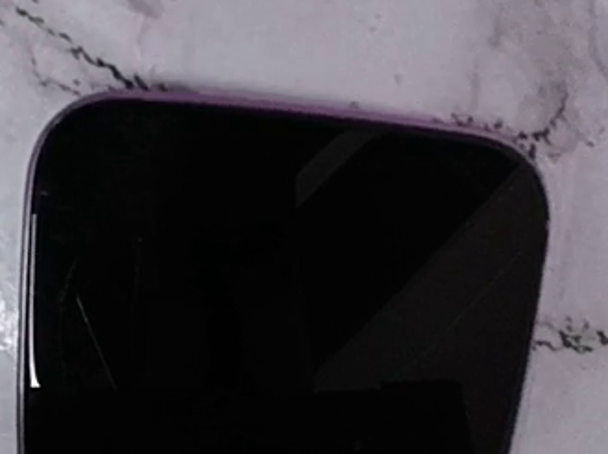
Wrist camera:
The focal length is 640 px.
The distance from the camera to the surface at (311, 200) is 8.5cm.
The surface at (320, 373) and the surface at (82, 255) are 3.7cm apart.
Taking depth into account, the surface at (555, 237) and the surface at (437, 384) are 2.9cm apart.
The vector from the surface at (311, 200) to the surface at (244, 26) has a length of 2.6cm.
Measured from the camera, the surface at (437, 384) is 9.0cm away.
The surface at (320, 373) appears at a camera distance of 8.7cm.
